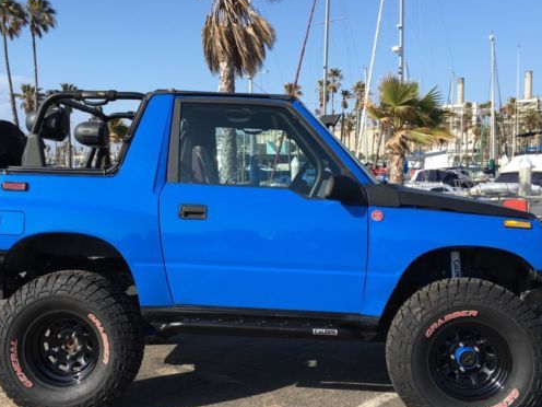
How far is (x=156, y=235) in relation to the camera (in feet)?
11.2

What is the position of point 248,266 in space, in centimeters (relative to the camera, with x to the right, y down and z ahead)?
(-14, 39, 338)

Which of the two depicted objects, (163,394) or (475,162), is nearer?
(163,394)

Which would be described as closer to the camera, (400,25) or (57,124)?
(57,124)

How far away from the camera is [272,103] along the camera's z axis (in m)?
3.61

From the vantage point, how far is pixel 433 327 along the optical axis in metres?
3.34

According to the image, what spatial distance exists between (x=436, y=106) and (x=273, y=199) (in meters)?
10.0

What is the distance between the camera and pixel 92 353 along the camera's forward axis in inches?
144

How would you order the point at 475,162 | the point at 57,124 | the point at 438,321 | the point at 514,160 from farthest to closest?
1. the point at 475,162
2. the point at 514,160
3. the point at 57,124
4. the point at 438,321

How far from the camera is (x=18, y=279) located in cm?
403

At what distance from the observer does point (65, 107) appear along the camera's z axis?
4482 mm

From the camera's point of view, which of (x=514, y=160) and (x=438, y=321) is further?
(x=514, y=160)

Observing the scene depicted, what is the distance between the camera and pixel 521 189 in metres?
13.2

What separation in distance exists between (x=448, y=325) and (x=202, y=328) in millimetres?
1557

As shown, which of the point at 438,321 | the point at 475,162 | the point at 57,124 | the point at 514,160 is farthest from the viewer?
the point at 475,162

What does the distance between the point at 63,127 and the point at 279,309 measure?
2.18 metres

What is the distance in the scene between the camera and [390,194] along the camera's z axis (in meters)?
3.38

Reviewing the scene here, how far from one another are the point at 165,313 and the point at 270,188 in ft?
3.50

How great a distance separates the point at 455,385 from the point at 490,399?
0.71 ft

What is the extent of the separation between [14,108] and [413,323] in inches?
1749

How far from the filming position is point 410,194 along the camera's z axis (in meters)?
3.41

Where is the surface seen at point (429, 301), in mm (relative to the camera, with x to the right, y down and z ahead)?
(995, 612, 3366)

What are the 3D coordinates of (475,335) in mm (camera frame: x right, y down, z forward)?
(1316, 846, 3455)
